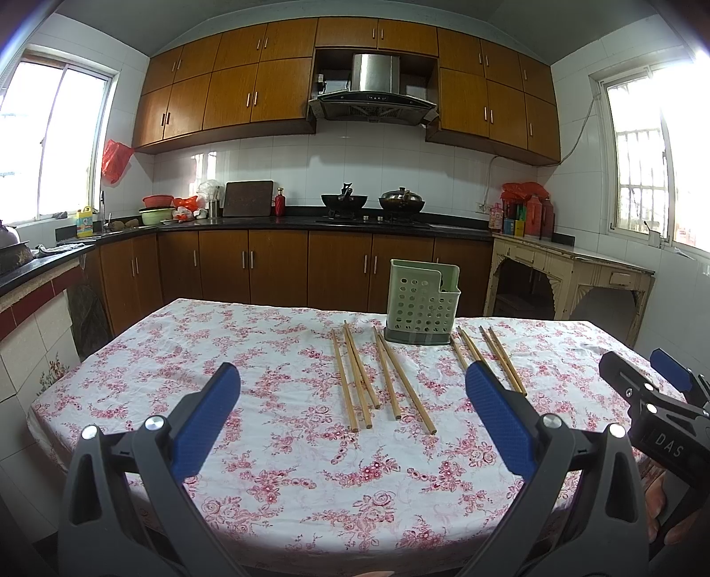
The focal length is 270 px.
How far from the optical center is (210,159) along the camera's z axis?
1917mm

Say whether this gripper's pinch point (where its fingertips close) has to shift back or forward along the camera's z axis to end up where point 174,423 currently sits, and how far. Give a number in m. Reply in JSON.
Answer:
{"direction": "back", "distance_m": 0.065}

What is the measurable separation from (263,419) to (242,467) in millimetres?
75

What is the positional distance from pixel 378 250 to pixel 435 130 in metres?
1.006

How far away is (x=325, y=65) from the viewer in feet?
5.321

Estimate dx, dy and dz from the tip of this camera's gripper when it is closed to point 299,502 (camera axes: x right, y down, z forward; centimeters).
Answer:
(-4.7, 14.9, 4.9)

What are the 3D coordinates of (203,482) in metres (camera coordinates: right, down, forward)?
(-0.140, 0.179, 0.176)

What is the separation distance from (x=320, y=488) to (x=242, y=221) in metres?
1.794

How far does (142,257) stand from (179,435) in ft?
6.269

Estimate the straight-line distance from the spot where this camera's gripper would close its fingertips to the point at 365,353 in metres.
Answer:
0.324

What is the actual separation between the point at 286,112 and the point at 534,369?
6.213 feet

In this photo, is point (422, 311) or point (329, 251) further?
point (329, 251)

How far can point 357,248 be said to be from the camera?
1576mm

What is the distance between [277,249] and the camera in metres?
1.573

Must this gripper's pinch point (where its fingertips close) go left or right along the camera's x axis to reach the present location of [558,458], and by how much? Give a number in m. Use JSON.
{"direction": "right", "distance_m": 0.055}

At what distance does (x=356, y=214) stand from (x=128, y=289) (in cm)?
160.1

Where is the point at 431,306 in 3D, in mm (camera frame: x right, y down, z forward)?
(136, 29, 465)

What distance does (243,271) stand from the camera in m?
1.610

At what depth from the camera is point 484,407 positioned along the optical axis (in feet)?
0.310

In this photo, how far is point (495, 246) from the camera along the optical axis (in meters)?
1.507

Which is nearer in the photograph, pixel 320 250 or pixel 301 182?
pixel 320 250

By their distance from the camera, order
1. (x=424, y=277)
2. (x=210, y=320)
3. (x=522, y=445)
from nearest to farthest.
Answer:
1. (x=522, y=445)
2. (x=424, y=277)
3. (x=210, y=320)

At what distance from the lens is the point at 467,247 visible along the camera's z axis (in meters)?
1.571

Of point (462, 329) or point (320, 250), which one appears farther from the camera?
point (320, 250)

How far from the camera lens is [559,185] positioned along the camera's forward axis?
5.363 ft

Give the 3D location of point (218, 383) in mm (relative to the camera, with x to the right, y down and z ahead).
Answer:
(-53, 37, 94)

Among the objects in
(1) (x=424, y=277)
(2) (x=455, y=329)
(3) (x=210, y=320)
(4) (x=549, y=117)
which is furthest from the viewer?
(4) (x=549, y=117)
